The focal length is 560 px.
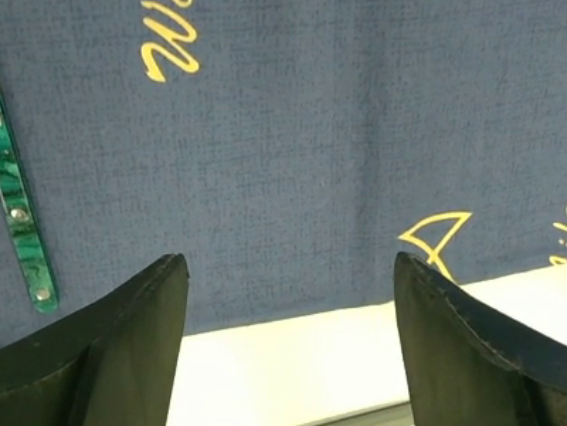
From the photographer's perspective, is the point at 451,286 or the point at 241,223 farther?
the point at 241,223

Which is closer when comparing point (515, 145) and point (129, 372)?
point (129, 372)

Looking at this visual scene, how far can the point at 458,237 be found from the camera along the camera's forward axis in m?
0.333

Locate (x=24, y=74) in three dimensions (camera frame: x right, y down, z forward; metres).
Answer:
(-0.112, -0.060, 0.237)

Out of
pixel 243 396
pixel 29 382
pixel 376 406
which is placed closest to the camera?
pixel 29 382

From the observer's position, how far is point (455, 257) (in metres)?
0.338

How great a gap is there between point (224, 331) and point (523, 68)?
22.1 centimetres

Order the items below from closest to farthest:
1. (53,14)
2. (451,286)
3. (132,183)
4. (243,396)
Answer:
1. (451,286)
2. (53,14)
3. (132,183)
4. (243,396)

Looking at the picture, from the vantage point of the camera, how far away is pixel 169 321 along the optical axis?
130 mm

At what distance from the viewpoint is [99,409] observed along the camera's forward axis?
85 mm

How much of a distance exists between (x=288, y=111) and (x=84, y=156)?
0.327 feet

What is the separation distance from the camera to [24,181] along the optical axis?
25.3 cm

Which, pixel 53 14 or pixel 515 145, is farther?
pixel 515 145

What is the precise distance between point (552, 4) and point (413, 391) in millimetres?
241

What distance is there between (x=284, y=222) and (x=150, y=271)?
174 millimetres

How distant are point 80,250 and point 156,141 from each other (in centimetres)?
6.9

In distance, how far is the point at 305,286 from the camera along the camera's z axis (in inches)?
12.58

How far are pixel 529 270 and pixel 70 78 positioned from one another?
0.960 ft

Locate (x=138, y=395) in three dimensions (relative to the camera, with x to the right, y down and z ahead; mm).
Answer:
(-27, 34, 105)

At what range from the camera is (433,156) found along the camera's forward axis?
0.303 metres

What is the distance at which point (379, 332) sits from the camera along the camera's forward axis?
1.157 ft

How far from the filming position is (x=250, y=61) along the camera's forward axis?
0.257m

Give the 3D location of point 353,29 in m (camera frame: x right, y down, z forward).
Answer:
(0.034, -0.088, 0.262)
